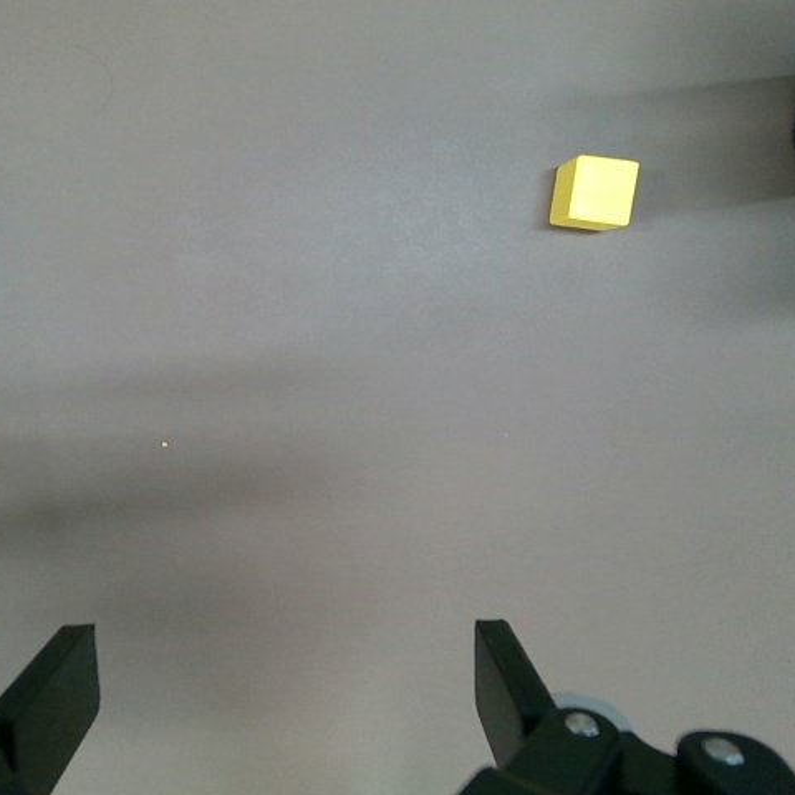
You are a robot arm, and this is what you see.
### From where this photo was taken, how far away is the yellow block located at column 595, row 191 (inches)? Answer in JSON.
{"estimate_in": 19.8}

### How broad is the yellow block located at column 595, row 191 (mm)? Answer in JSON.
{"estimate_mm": 62}

